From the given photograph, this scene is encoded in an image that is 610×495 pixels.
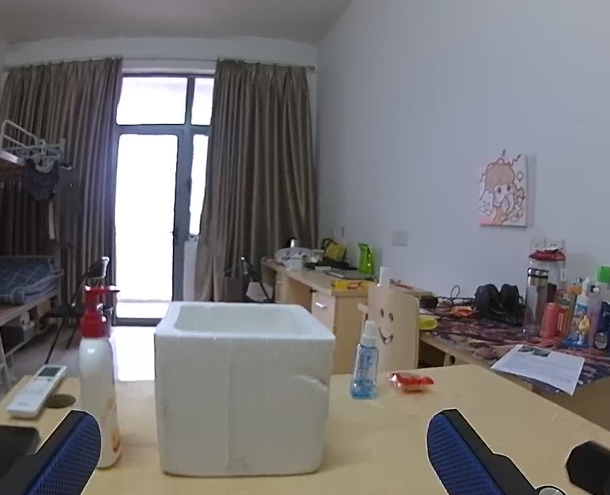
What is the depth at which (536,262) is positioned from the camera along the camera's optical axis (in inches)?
49.68

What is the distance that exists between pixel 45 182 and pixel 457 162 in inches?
108.19

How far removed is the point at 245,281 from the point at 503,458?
3458mm

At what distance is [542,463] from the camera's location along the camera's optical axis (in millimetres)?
393

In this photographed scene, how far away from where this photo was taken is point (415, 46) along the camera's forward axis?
219.9 centimetres

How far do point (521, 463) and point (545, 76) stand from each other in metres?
1.47

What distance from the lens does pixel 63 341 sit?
2.81 metres

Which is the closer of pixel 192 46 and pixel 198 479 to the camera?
pixel 198 479

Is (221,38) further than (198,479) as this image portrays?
Yes

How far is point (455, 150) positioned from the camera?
6.207ft

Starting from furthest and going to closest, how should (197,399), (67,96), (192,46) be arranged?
1. (192,46)
2. (67,96)
3. (197,399)

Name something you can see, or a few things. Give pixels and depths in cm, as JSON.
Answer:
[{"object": "red packet", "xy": [410, 382], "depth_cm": 64.6}, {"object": "blue spray bottle", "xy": [363, 364], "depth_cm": 61.9}, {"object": "lotion pump bottle", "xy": [98, 382], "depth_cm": 34.3}, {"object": "cluttered desk", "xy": [550, 345], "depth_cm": 99.4}, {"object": "white foam box", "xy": [243, 387], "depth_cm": 36.2}, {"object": "white remote", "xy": [38, 390], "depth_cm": 46.6}]

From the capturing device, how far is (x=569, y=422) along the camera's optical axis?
509mm

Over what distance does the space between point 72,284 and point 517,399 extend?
376.8 centimetres

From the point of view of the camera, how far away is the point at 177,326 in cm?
40.9

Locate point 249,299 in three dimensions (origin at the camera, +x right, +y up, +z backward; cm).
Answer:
(-46.9, -43.7, -329.2)

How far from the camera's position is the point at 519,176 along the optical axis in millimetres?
1458

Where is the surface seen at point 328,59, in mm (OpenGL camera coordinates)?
(273, 1931, -3728)
